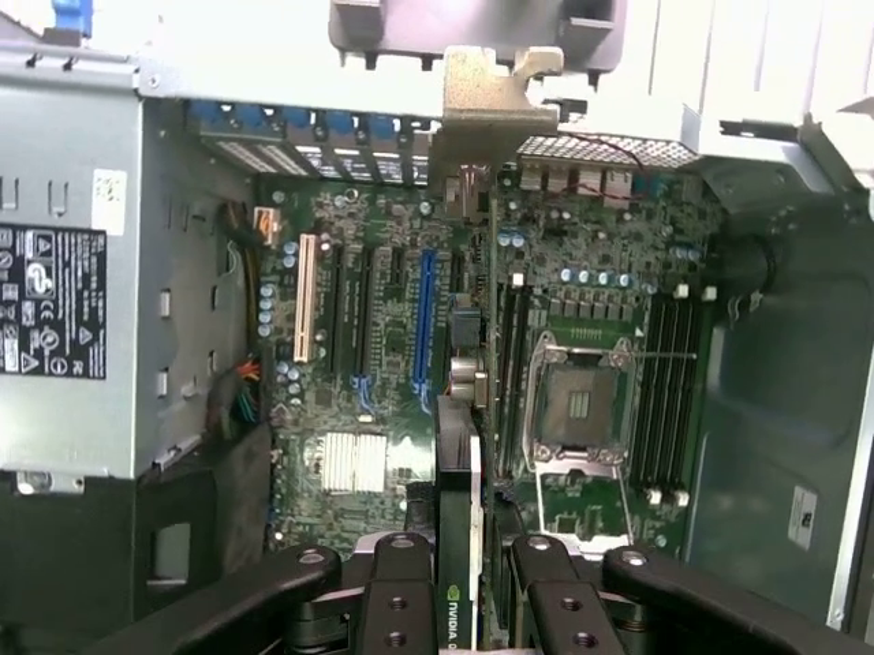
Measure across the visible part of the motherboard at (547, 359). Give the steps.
Real size ≈ 30.9 cm
Edge pixels: (265, 359), (702, 359)
Size in pixels = 702 − 265 = 437 px
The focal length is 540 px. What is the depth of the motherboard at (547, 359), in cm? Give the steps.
Distance from the camera = focal length × real size / size in pixels = 540 × 30.9 / 437 = 38.2 cm
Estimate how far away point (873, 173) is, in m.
0.229
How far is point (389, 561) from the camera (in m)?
0.098
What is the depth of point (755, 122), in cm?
23.8
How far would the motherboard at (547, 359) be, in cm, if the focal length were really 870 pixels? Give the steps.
Distance from the camera = focal length × real size / size in pixels = 870 × 30.9 / 437 = 61.5 cm
